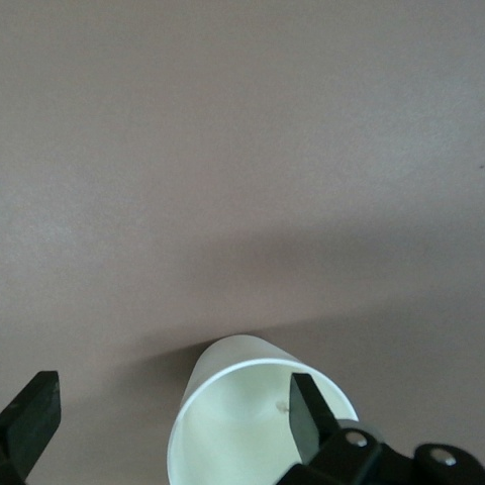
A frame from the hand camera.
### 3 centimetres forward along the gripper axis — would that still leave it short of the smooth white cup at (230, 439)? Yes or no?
Yes.

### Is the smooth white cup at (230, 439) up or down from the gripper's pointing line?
It's down in the gripper's frame.

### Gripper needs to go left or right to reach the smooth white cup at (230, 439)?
The answer is right.

